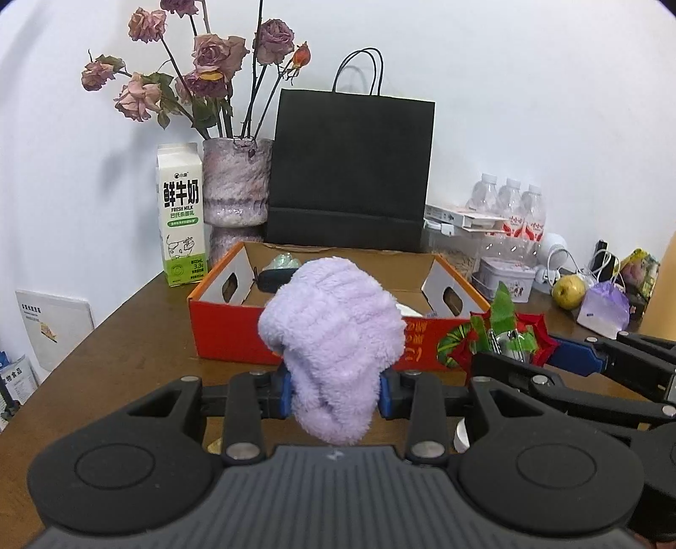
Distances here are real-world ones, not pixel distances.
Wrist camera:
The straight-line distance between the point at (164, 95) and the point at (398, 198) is 42.7 centimetres.
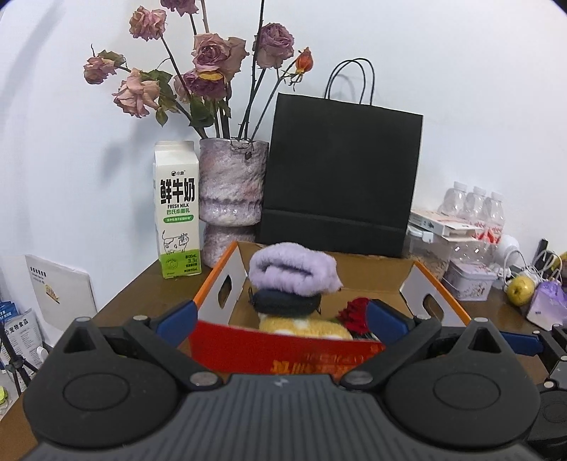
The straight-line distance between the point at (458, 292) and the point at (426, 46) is 53.4 centimetres.
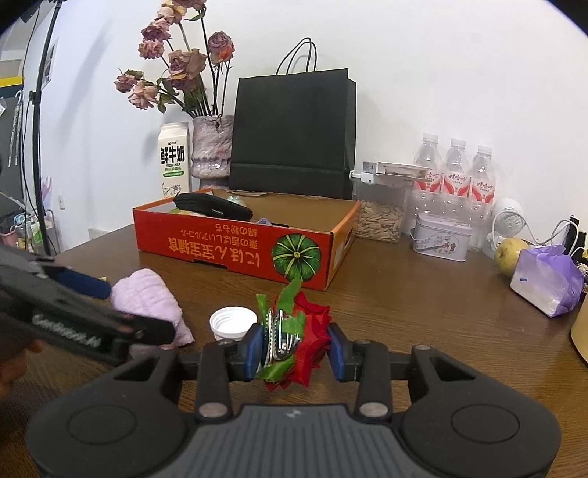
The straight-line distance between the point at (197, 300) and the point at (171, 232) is 13.7 centimetres.
